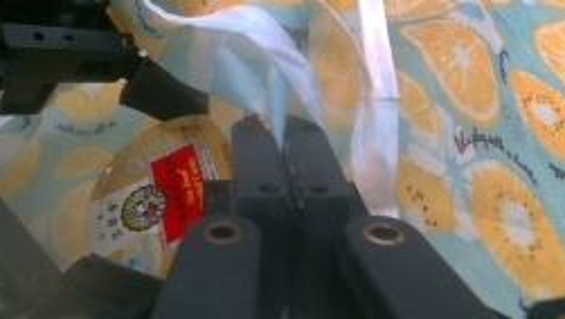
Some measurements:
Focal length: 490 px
Query: how about the surface at (395,263), is it farther than 0.1 m from the camera
Reply YES or NO.
Result: NO
Query: How far does the camera sit from the surface at (196,153)?
Result: It's 0.178 m away.
Query: Is it the case that the surface at (368,225) is closer to the camera than the surface at (237,99)? Reply YES or NO.
Result: YES
Query: Judging by depth only, is the surface at (482,261) nearer to the viewer than the surface at (28,30)? Reply YES or NO.
Result: NO
Query: How much distance lies between the surface at (28,30) and the surface at (482,261), point to point?
Result: I'd say 0.184 m.
